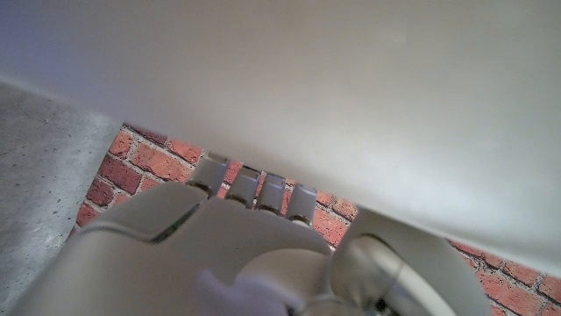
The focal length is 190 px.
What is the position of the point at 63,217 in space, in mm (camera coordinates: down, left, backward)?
(135, 619, -547)

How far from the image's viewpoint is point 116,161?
19.37 inches

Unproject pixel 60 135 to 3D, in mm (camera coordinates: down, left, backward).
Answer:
(-64, 524, -457)

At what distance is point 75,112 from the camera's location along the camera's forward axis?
0.47 meters

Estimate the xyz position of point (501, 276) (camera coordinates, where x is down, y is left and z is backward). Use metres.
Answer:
(0.255, -0.538, -0.482)

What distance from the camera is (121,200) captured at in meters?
0.49

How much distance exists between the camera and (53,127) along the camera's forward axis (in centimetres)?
43.8

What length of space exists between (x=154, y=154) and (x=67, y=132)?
20.2cm

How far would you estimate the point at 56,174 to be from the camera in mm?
485

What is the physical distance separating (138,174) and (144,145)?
0.07 meters

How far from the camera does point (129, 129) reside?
48.7 cm

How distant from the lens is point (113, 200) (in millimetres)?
495

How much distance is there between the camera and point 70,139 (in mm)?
480

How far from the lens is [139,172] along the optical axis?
0.49 m
